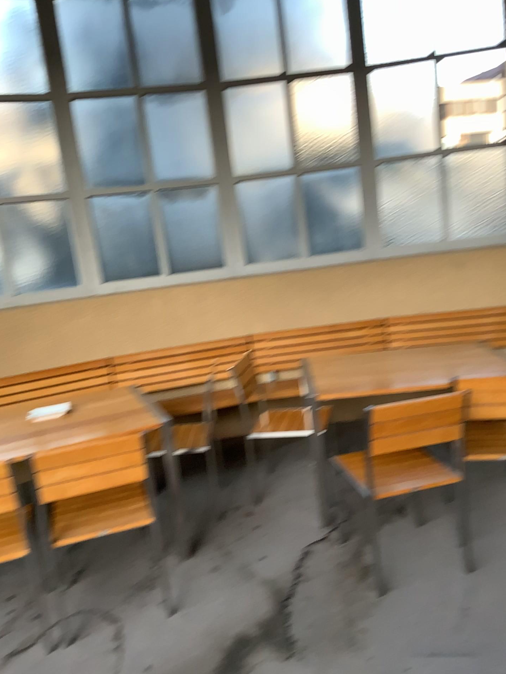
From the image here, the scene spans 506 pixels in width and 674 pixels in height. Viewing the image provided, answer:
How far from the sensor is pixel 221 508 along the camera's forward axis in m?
3.40

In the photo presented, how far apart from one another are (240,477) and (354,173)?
8.19 feet

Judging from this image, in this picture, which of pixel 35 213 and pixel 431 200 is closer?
pixel 35 213

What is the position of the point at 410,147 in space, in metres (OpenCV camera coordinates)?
(1.24, -1.49, 4.41)

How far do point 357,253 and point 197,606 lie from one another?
299cm

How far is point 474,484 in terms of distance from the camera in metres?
3.34

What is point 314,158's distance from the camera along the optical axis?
4.46 m

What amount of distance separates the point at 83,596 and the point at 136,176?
2967mm

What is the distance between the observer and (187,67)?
4259 mm

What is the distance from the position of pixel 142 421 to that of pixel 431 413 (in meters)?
1.32

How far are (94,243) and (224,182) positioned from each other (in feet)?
3.67

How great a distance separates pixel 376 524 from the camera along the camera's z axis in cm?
295

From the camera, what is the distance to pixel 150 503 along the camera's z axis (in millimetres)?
3550

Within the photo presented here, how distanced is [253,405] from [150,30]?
2892 mm

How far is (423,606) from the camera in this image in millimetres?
2337

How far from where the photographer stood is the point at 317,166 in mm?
4465

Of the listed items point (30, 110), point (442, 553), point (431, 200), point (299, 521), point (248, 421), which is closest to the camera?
point (442, 553)

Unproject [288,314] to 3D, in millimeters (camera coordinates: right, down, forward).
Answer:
(281, -175, 4471)

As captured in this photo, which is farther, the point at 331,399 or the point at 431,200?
the point at 431,200

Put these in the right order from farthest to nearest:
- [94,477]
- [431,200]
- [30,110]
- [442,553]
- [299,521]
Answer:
[431,200]
[30,110]
[299,521]
[442,553]
[94,477]

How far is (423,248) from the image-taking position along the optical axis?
4.51m

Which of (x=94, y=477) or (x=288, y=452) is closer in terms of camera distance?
(x=94, y=477)

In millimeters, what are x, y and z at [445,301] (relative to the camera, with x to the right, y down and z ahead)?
(1499, -276, 4399)
